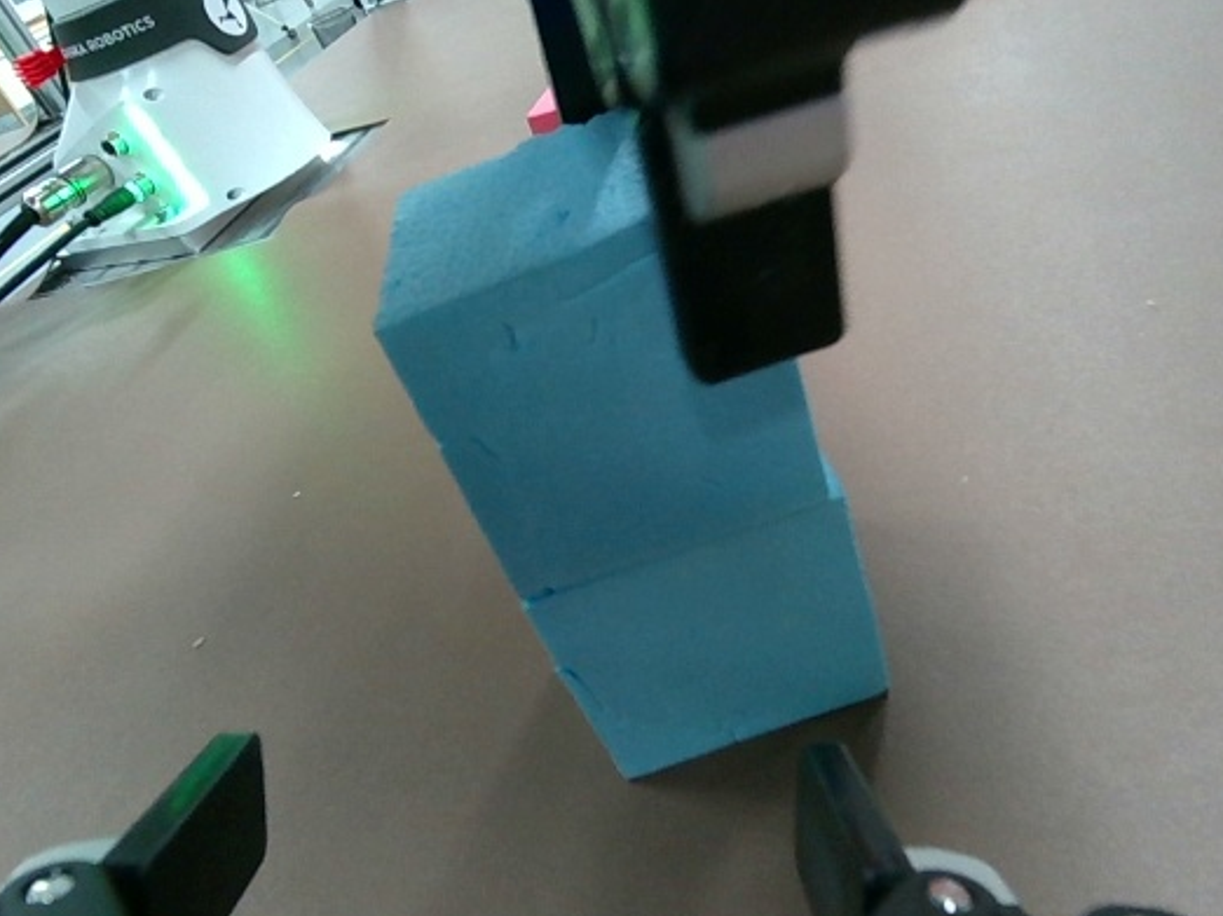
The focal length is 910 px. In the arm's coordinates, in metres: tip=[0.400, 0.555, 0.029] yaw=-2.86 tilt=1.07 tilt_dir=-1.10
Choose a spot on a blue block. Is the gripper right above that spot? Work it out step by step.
Blue block: at (528, 331)
Going straight down, the gripper lands at: (613, 868)
Offset right in the image ~ 0.026 m (as if seen from straight overhead; perspective puts the point's pixel left of the landing spot)
Offset up in the image ~ 0.021 m
Image right, in the arm's axes = (cos(yaw), sin(yaw)) = (cos(-2.86), sin(-2.86)) = (-0.961, -0.278)
Image up, in the arm's axes = (-sin(yaw), cos(yaw)) = (0.278, -0.961)
Move = offset right * image right + offset up * image up = 0.026 * (-0.961, -0.278) + 0.021 * (0.278, -0.961) = (-0.019, -0.027) m
New position = tip + move = (0.400, 0.555) + (-0.019, -0.027) = (0.381, 0.528) m
Distance to move = sqrt((-0.019)**2 + (-0.027)**2) = 0.033 m
Lined up (within 0.02 m)? 0.033 >= 0.02, so no
